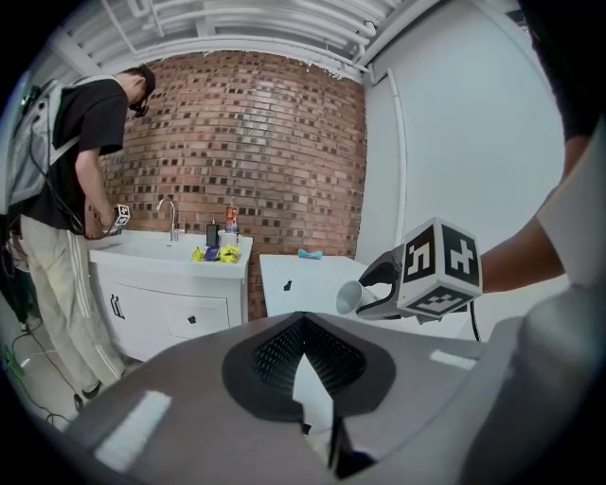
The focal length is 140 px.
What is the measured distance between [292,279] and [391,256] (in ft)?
1.226

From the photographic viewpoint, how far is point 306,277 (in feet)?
1.821

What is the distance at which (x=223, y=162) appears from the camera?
78.5cm

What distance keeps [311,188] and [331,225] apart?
31.6cm

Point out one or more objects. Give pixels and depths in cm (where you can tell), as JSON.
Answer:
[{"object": "cup", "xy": [358, 296]}, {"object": "white table", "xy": [304, 279], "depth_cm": 52.4}]

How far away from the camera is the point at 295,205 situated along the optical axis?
38.01 inches

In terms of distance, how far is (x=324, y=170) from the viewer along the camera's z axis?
3.221 ft

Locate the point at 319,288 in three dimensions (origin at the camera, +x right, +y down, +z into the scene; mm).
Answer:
(57, 160, 463)

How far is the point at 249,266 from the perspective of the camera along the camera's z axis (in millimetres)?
940

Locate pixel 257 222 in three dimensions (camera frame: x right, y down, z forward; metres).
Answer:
(-0.300, -0.124, 0.910)

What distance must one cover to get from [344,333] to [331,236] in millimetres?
1034

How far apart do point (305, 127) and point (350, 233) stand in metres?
0.894

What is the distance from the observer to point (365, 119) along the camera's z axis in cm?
101.0

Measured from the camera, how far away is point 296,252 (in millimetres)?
1024

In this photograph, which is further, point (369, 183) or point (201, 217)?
point (369, 183)

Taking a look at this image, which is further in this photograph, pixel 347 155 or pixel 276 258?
pixel 347 155

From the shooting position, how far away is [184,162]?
0.703m

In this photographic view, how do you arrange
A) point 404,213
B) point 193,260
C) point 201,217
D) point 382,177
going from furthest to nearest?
point 382,177
point 201,217
point 404,213
point 193,260
